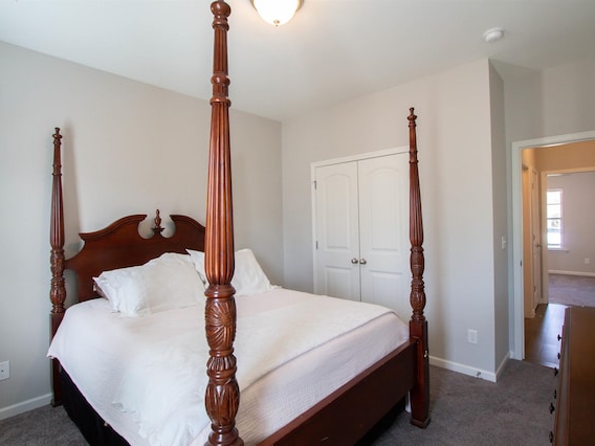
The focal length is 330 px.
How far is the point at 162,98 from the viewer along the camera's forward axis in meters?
3.03

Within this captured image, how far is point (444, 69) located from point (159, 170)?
263 cm

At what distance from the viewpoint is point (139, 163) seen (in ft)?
9.42

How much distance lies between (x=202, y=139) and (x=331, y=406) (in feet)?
8.90

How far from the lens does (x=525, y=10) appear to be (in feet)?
6.42

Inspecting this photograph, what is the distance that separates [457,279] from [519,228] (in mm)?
791

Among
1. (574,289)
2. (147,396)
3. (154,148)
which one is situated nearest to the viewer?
(147,396)

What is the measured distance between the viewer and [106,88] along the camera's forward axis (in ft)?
8.83

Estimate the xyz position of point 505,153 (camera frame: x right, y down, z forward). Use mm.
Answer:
(1875, -628, 2925)

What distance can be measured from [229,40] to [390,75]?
55.3 inches

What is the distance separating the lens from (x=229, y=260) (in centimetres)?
96

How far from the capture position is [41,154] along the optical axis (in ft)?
7.83

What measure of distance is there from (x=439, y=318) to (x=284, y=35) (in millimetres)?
2608

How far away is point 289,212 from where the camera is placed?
13.3ft

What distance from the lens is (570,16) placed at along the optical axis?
2001 millimetres

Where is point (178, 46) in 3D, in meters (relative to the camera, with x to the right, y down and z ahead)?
(-0.84, -1.24, 2.34)

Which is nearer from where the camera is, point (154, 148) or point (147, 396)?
point (147, 396)

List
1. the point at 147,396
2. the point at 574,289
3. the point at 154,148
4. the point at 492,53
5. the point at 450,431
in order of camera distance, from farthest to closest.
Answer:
1. the point at 574,289
2. the point at 154,148
3. the point at 492,53
4. the point at 450,431
5. the point at 147,396

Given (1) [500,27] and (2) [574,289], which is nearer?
(1) [500,27]

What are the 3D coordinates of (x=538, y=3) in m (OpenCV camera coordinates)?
(1.41, -1.28, 1.89)

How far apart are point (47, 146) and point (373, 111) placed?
2754 mm

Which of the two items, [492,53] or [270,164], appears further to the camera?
[270,164]

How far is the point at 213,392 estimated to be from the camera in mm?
973
